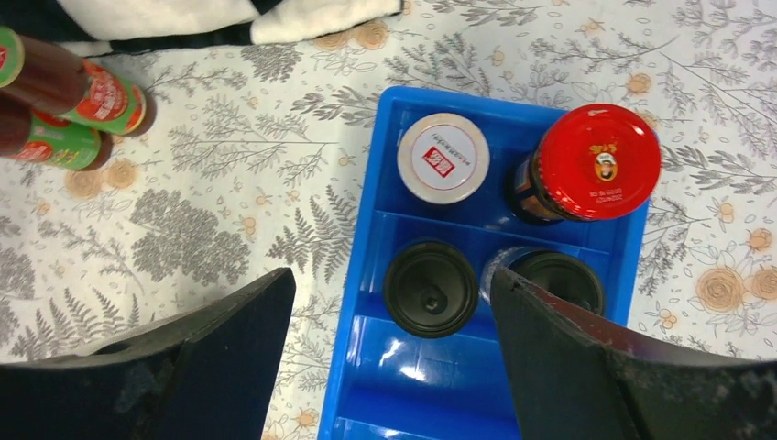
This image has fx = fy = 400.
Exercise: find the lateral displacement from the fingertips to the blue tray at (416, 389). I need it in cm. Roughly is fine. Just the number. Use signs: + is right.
+2

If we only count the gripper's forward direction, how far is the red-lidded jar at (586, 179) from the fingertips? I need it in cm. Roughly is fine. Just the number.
8

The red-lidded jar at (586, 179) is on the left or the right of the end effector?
right

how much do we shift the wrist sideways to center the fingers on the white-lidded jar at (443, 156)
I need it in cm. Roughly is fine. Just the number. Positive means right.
+4

